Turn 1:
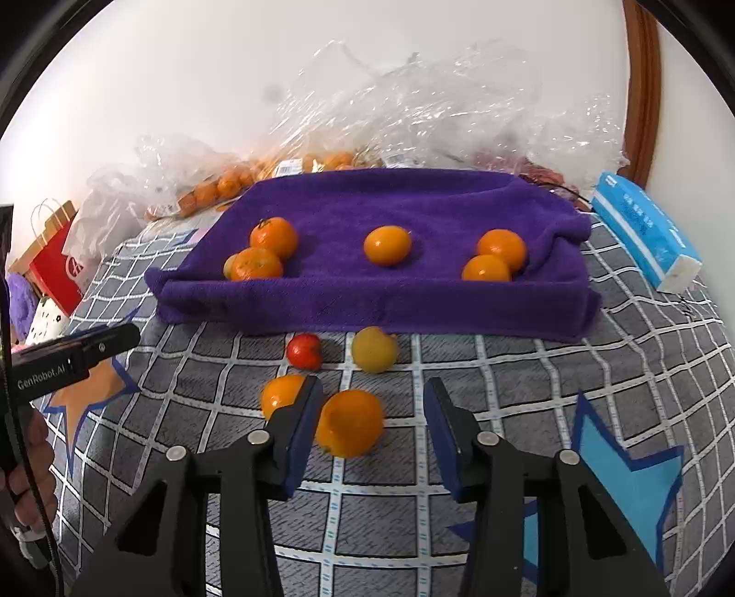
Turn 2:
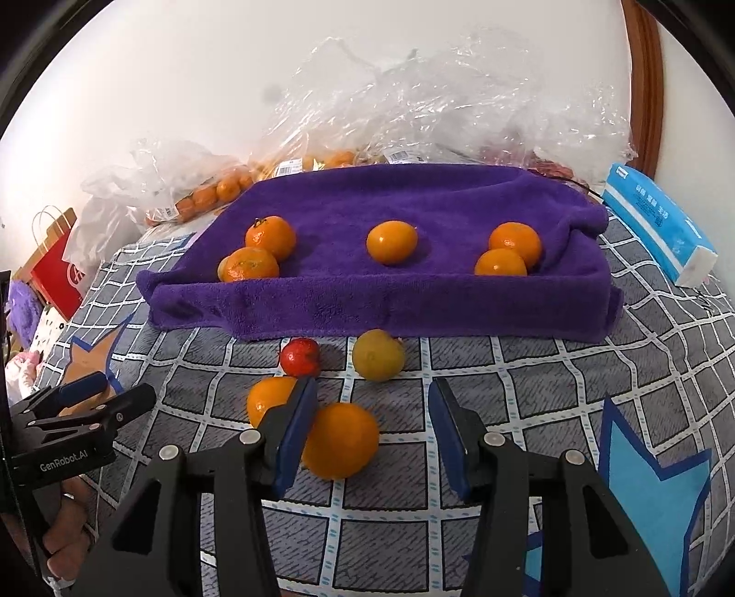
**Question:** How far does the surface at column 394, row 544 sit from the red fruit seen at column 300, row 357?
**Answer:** approximately 103 mm

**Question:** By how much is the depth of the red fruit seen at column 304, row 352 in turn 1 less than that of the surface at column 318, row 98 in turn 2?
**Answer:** 150 mm

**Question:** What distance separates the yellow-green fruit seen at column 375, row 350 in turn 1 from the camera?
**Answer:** approximately 159 mm

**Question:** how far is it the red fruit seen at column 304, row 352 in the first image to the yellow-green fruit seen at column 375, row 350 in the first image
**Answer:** approximately 42 mm

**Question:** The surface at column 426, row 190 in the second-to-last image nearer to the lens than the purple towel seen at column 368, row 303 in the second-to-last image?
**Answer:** no

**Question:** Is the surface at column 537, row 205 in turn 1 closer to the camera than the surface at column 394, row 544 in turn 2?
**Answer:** no

